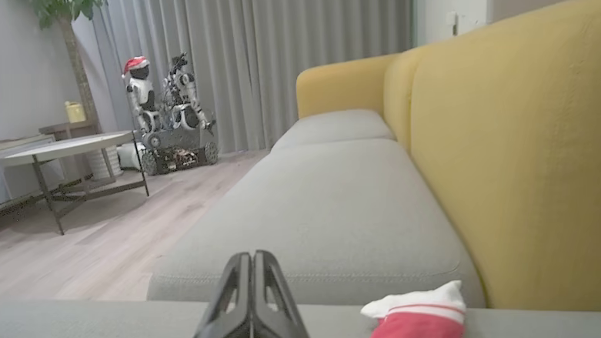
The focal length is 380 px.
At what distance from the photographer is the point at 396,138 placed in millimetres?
1811

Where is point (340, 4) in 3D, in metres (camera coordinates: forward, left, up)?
(3.576, -0.322, 1.385)

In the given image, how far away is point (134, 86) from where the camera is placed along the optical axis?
3575 mm

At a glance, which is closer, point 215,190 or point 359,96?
point 215,190

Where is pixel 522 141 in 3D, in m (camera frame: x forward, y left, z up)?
(0.504, -0.266, 0.030)

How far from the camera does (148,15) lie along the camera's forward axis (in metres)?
3.786

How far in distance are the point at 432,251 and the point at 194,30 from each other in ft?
12.033

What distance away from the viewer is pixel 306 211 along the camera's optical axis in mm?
778

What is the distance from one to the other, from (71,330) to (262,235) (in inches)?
14.08

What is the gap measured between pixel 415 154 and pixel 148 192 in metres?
1.933

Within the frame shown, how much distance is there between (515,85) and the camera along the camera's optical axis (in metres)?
0.540

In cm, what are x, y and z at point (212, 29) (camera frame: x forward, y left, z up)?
(373.9, 83.3, 129.6)

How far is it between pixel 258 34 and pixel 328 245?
3379 mm

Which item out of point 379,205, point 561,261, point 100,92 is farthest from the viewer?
point 100,92

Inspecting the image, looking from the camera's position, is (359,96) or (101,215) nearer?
(101,215)

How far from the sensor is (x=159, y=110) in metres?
3.616

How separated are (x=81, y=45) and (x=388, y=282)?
3873mm

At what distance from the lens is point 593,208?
1.495 feet

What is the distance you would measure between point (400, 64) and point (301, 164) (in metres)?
0.841

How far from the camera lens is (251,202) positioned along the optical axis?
2.922 ft

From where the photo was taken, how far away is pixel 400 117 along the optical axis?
168.7 centimetres

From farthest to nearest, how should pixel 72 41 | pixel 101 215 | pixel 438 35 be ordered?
pixel 72 41, pixel 438 35, pixel 101 215

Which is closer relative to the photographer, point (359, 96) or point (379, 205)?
point (379, 205)
